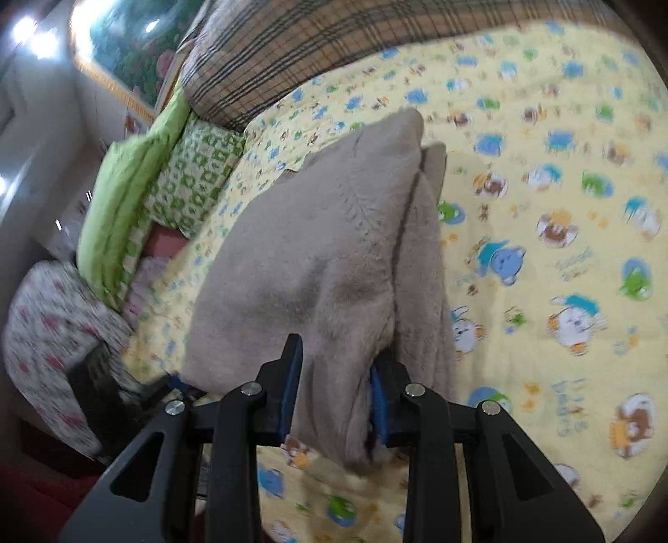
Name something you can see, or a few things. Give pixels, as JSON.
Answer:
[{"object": "sweater", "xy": [317, 259]}]

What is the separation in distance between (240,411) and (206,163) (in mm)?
697

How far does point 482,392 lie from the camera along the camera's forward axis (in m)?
0.109

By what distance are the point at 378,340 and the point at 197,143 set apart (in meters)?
0.730

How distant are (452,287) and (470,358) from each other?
0.164ft

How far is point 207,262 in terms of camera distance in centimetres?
43.7

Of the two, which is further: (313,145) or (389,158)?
(313,145)

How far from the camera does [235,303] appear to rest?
185mm

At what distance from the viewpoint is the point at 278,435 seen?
0.063m

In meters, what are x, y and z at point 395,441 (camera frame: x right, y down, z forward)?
(0.019, 0.049, 0.065)

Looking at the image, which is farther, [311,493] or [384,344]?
[311,493]

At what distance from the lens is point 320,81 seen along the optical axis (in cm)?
40.5

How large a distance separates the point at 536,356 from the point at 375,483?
115mm

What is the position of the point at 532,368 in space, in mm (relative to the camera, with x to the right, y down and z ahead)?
(98, 44, 94)

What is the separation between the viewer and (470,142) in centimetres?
20.2

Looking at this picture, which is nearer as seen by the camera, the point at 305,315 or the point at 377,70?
the point at 305,315

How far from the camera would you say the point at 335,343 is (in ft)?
0.372

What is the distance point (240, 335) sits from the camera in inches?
6.94
